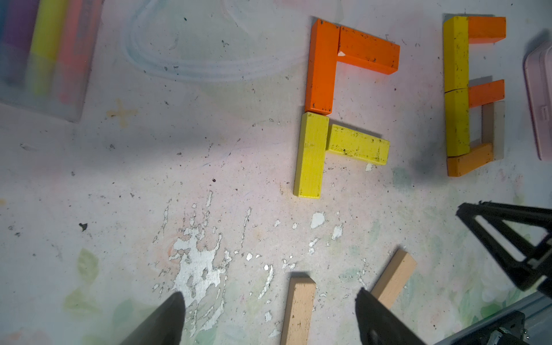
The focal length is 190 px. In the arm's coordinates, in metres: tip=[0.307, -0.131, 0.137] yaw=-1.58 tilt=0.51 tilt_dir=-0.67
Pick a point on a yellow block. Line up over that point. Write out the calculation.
Yellow block: pixel (313, 137)
Spot straight below the gripper: (233, 224)
Offset right in the picture ≈ 0.088 m
Offset up in the picture ≈ 0.089 m
Picture right, in the arm's axes = (cos(yaw), sin(yaw)) = (cos(-1.58), sin(-1.58)) = (-0.009, -1.000)
Picture up, in the arm's axes = (-sin(yaw), cos(yaw)) = (1.000, -0.009)
Move = offset right × picture right + offset up × picture up = 0.088 × (-0.009, -1.000) + 0.089 × (1.000, -0.009) = (0.088, -0.089) m
Target = tip + move = (0.307, -0.131) + (0.088, -0.089) = (0.395, -0.220) m
Distance to move = √(0.088² + (-0.089)²) = 0.125 m
Lined up to begin with (within 0.02 m)? 0.125 ≥ 0.02, so no
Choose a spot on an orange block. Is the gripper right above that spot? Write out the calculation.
Orange block: pixel (366, 52)
Spot straight below the gripper: (233, 224)
Offset right in the picture ≈ 0.158 m
Offset up in the picture ≈ 0.184 m
Picture right, in the arm's axes = (cos(yaw), sin(yaw)) = (cos(-1.58), sin(-1.58)) = (-0.009, -1.000)
Picture up, in the arm's axes = (-sin(yaw), cos(yaw)) = (1.000, -0.009)
Move = offset right × picture right + offset up × picture up = 0.158 × (-0.009, -1.000) + 0.184 × (1.000, -0.009) = (0.183, -0.160) m
Target = tip + move = (0.307, -0.131) + (0.183, -0.160) = (0.490, -0.291) m
Distance to move = √(0.183² + (-0.160)²) = 0.243 m
Lined up (within 0.02 m)? 0.243 ≥ 0.02, so no
